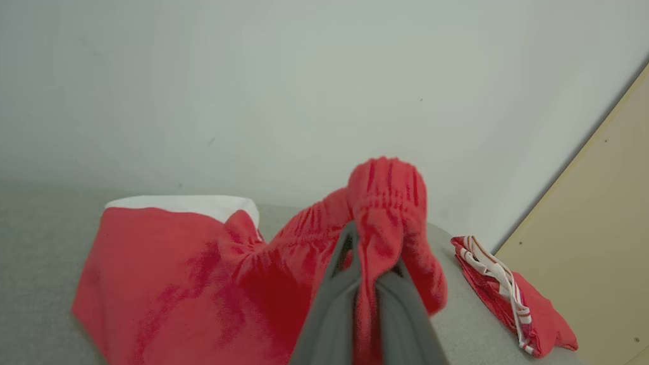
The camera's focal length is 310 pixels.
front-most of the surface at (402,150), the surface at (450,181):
the surface at (402,150)
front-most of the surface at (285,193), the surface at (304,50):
the surface at (304,50)
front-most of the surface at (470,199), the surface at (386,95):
the surface at (386,95)
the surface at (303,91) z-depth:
54.5 cm
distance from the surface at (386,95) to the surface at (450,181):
37.8 cm
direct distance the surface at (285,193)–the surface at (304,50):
27.9 cm
